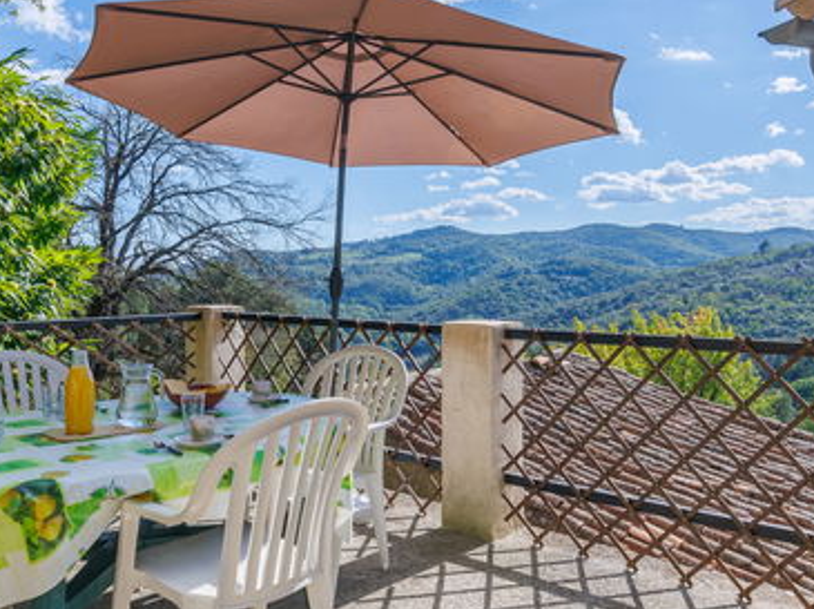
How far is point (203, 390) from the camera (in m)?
2.41
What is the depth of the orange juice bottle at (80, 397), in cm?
220.3
